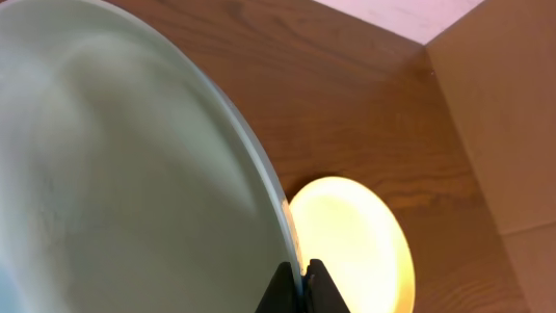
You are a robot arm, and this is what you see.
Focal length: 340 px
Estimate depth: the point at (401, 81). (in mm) 610 mm from the camera.
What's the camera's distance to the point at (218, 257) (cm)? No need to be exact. The point at (218, 257) sits about 11 cm away.
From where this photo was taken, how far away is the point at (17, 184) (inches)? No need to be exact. Approximately 6 in.
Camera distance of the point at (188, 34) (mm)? 386 mm from the camera.
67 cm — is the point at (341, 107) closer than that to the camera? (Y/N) Y
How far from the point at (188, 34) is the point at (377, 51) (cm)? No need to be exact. Approximately 36 cm.
